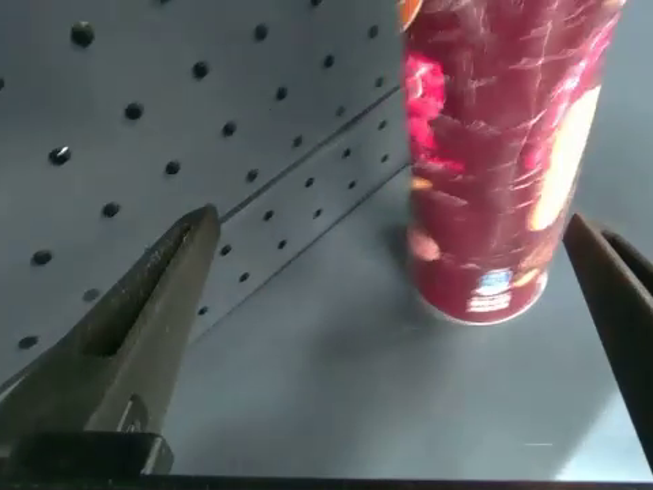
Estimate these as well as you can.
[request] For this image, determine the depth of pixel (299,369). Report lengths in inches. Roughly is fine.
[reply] 8
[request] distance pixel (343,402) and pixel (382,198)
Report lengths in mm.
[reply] 112
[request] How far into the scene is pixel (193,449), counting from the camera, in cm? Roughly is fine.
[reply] 19
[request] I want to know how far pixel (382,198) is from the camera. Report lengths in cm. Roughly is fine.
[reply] 25
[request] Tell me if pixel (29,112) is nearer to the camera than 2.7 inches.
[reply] nope
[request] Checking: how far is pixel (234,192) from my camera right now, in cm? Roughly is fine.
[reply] 18
